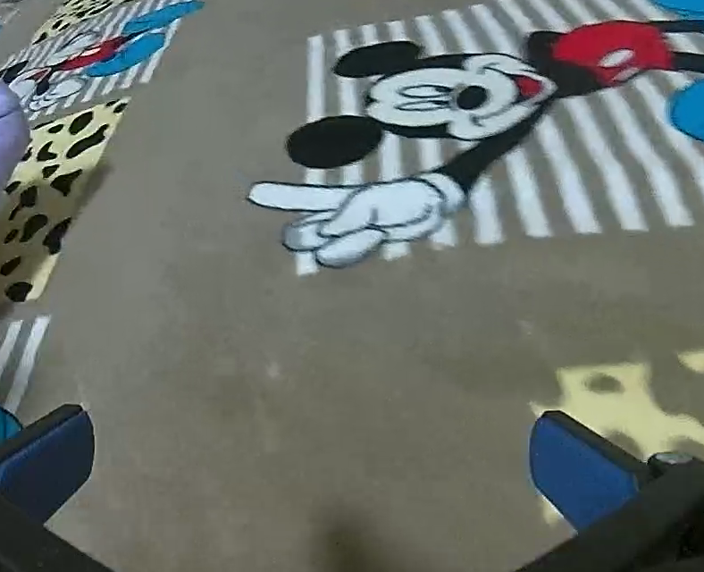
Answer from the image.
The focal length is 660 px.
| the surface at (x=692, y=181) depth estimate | 30.4 cm |
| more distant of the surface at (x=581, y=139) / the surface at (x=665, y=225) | the surface at (x=581, y=139) |
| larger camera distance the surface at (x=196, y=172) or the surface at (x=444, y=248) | the surface at (x=196, y=172) |
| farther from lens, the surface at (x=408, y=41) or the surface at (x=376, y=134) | the surface at (x=408, y=41) |
